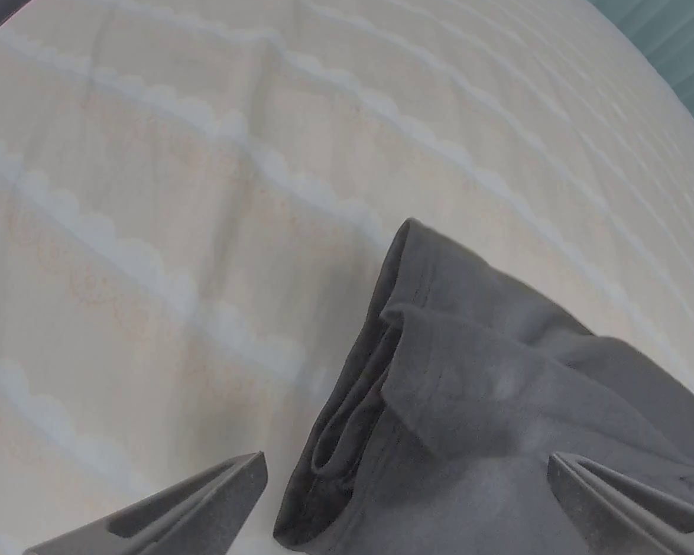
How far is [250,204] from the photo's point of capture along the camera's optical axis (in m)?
0.144

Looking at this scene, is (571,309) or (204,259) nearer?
(204,259)

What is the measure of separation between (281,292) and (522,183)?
17.7 cm

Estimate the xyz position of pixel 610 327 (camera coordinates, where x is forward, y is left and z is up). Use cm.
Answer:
(17.4, -19.4, -3.3)

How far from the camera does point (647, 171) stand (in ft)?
0.886

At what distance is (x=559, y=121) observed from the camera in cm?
23.4

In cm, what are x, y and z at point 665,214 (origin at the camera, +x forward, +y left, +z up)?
(25.4, -38.7, 9.4)

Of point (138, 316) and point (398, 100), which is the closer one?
point (138, 316)

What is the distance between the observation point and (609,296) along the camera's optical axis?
18.3cm

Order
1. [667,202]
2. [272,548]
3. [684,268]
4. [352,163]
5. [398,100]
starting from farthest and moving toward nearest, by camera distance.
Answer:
1. [667,202]
2. [684,268]
3. [398,100]
4. [352,163]
5. [272,548]

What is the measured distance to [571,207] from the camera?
0.652 feet

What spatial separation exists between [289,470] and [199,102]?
0.189 m

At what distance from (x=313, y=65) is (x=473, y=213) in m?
0.139

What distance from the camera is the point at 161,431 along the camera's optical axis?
107mm

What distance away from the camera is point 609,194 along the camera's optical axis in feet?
0.727

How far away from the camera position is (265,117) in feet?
0.525

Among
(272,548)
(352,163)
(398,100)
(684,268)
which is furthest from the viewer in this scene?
(684,268)

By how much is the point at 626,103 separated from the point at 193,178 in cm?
57.9

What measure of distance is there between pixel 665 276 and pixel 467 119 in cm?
26.8

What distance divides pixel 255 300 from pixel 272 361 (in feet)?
0.088

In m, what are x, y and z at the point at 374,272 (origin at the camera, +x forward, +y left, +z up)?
(0.146, -0.013, 0.002)

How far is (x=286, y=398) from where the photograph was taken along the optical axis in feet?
0.399
